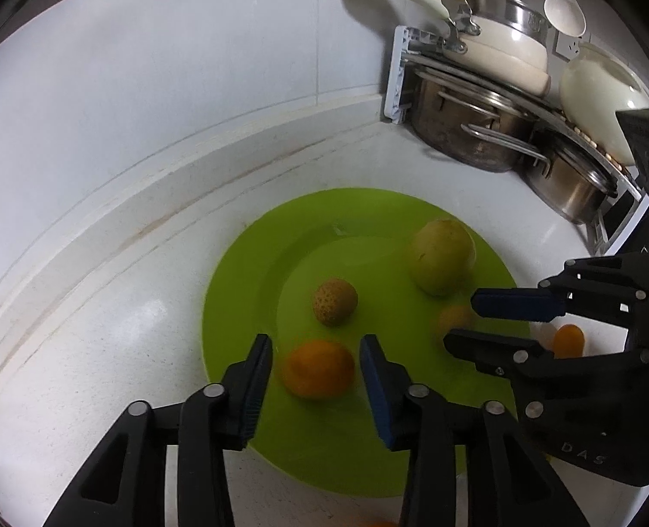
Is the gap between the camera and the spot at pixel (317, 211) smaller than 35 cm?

yes

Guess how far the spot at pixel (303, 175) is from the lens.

about 27.3 cm

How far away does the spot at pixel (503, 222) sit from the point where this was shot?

about 24.6 cm

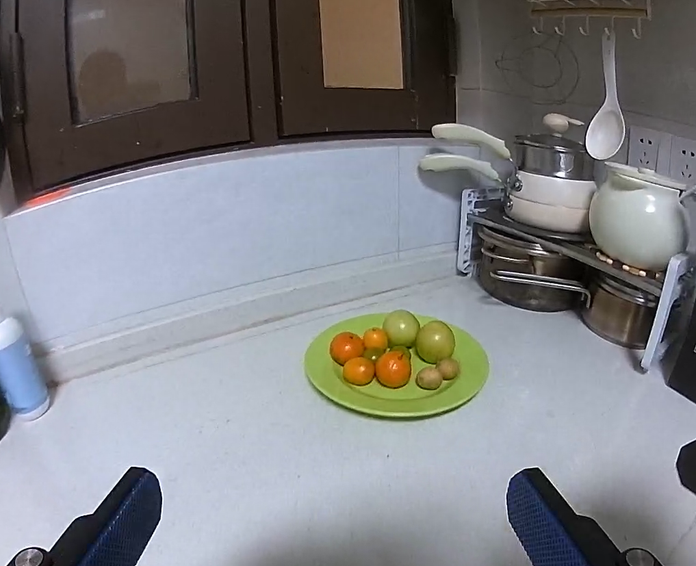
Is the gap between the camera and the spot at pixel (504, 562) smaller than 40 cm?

yes

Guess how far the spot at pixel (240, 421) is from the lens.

about 42.8 cm

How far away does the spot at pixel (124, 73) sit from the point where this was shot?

about 50.4 cm

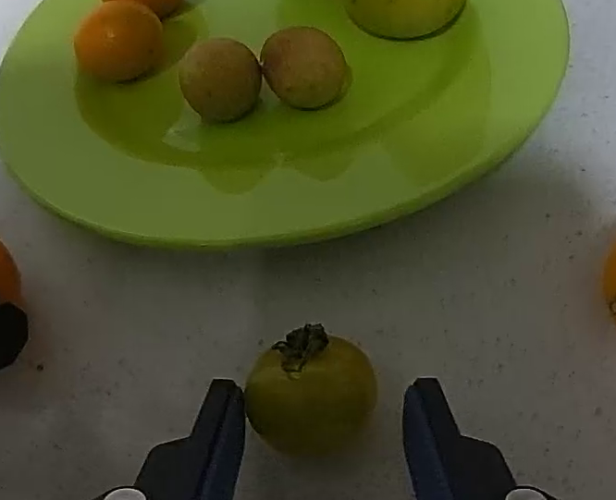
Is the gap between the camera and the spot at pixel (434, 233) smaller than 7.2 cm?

no

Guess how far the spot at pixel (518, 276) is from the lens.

about 15.1 cm

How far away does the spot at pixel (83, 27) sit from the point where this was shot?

about 19.2 cm

